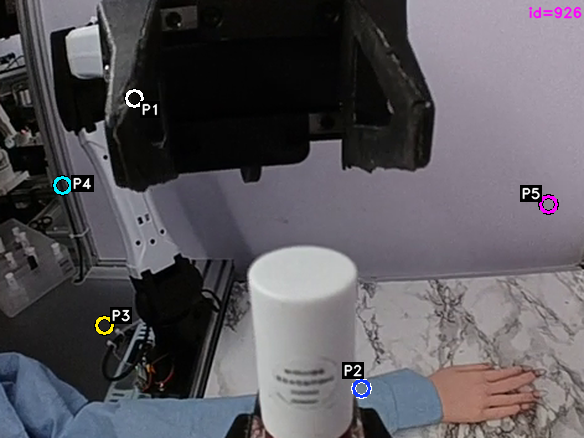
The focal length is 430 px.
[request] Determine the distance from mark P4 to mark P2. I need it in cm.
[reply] 61.4 centimeters.
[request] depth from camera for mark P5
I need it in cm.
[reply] 70.0 centimeters.
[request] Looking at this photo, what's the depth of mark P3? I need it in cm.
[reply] 63.9 centimeters.
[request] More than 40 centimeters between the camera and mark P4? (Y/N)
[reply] Y.
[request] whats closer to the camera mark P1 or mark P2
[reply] Mark P1.
